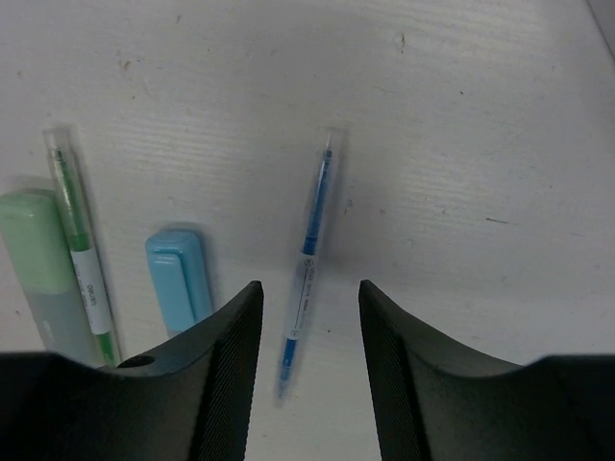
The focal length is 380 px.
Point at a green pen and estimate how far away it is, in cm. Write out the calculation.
Pixel: (69, 194)
Edges: (70, 250), (93, 245)
Size in pixels = sqrt((93 - 70)**2 + (250 - 245)**2) = 24 px
Physical size ~ 1.0 cm
Distance = focal length * physical size / size in pixels = 380 * 1.0 / 24 = 15.8 cm
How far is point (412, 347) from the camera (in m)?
0.08
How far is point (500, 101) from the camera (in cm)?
13.4
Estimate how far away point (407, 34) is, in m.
0.13
